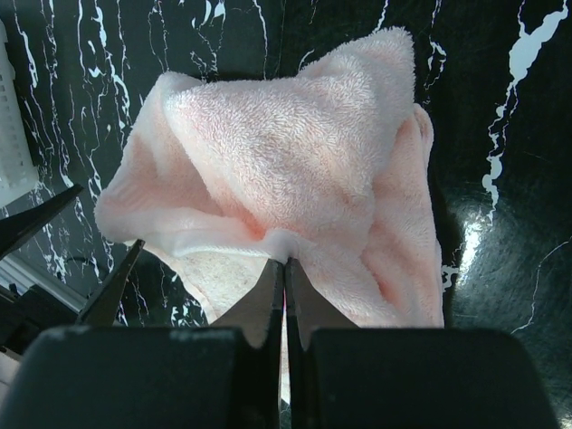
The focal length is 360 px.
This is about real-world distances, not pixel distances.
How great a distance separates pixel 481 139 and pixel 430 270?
0.069 metres

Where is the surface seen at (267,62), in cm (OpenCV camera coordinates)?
(-1.2, -9.4, 22.0)

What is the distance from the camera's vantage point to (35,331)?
0.708 ft

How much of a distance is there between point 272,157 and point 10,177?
0.395 metres

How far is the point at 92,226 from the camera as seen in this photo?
409mm

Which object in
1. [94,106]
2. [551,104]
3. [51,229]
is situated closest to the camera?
[551,104]

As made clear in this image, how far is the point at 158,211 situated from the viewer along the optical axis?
0.193 metres

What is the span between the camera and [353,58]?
0.153 metres

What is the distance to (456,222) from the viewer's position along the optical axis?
0.191 meters

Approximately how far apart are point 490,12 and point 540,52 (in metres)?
0.028

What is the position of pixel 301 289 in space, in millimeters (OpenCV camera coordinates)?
(5, 22, 105)

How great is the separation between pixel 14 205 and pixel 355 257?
0.551 meters

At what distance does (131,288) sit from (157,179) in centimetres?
25.6

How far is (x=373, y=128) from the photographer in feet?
0.495

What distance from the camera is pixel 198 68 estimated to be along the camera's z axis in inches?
9.86

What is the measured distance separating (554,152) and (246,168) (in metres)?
0.139

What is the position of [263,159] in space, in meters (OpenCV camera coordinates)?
(-0.010, -0.024, 0.155)

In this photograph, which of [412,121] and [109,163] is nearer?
[412,121]

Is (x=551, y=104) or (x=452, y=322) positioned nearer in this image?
(x=551, y=104)

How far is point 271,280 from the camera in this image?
114 millimetres

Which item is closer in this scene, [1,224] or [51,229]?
[1,224]

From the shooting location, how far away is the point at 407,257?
0.178 meters

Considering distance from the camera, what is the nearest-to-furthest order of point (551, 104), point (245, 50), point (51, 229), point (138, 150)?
point (551, 104)
point (138, 150)
point (245, 50)
point (51, 229)
